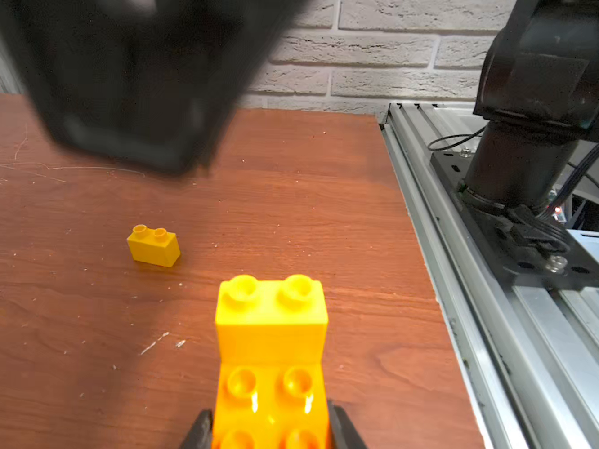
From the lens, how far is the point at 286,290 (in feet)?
0.27

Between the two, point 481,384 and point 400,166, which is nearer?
point 481,384

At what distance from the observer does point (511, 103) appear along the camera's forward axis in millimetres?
231

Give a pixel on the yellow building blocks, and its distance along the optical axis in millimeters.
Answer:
[269, 441], 75 millimeters

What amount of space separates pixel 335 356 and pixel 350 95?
0.48 meters

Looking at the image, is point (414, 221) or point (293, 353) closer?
point (293, 353)

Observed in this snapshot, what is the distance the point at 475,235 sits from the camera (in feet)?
0.85

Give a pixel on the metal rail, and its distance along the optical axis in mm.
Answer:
(503,342), 191 mm

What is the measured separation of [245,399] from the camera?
80mm

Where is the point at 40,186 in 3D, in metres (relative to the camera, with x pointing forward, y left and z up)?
(0.288, 0.264, 0.036)

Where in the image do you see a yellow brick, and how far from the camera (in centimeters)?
(271, 313), 8.1 centimeters

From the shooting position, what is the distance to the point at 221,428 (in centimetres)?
7.6

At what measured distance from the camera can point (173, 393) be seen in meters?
0.14

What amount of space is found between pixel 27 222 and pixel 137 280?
0.443ft

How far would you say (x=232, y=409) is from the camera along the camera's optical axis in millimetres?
79

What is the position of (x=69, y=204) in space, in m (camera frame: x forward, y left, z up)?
(0.266, 0.216, 0.017)

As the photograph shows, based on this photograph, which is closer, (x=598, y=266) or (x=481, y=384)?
(x=481, y=384)

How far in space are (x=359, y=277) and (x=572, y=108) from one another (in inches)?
6.52

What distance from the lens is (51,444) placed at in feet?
0.40

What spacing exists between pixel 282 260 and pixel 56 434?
0.16 metres
